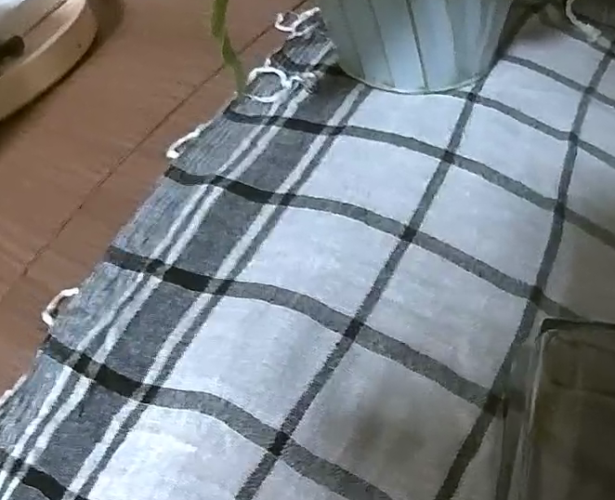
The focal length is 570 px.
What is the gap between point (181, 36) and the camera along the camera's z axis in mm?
402

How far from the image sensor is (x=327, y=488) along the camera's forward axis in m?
0.18

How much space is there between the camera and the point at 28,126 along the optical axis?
368 mm

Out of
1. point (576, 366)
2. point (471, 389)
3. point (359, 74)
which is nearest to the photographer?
point (576, 366)

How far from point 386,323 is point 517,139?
0.422ft

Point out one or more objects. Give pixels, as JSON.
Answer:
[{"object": "clear glass", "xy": [604, 473]}]

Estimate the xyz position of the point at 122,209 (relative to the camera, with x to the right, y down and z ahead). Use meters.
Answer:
(-0.097, -0.024, 0.291)

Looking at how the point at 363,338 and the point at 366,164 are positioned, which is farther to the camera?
the point at 366,164

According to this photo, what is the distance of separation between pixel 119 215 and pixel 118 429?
122 millimetres

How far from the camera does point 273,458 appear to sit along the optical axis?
0.19 metres

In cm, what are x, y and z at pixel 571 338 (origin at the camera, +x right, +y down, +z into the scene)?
(7.6, 2.3, 15.0)

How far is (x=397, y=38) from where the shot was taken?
27.8 centimetres

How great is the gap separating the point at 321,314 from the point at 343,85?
15.5cm

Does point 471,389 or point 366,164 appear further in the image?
point 366,164

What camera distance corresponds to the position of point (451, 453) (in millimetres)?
183

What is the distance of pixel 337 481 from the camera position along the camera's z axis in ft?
0.60

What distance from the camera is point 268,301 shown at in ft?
0.76

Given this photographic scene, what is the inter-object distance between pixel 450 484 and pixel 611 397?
6.7 cm
